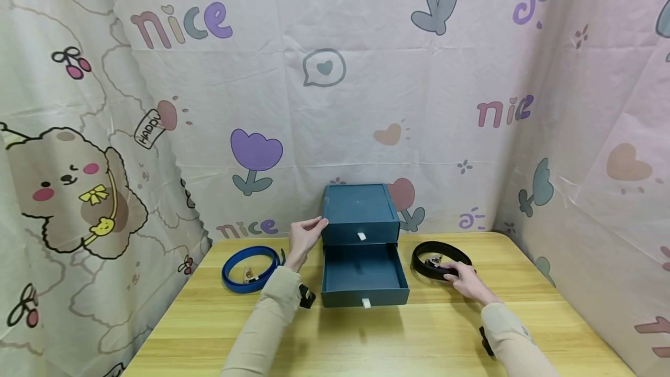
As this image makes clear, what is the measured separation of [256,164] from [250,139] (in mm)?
83

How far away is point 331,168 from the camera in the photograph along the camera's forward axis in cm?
72.6

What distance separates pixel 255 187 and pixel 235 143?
0.16m

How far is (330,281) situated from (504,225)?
0.70 metres

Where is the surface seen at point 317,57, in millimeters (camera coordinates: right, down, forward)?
(-57, -339, 570)

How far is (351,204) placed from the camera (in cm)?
64.1

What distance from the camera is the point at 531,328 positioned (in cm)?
53.3

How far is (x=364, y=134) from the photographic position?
2.224 ft

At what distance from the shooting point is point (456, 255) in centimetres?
69.7

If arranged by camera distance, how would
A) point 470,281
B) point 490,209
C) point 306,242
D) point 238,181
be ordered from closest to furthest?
point 306,242 < point 470,281 < point 238,181 < point 490,209

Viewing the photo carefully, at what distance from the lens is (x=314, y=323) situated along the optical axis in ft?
1.87

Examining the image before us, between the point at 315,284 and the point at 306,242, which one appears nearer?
the point at 306,242

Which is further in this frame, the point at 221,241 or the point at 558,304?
the point at 221,241

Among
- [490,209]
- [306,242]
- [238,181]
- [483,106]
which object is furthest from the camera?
[490,209]

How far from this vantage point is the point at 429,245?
2.396ft

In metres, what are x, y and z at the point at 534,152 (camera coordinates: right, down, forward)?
(0.571, -0.114, 0.718)

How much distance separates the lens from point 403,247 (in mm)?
795

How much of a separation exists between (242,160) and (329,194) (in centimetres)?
27.2

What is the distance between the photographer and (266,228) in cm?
82.8

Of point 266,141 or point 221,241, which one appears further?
point 221,241

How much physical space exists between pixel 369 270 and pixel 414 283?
15.6 cm

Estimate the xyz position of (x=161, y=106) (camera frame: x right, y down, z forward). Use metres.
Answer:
(-0.448, -0.224, 0.603)

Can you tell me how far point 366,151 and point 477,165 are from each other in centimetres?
34.0
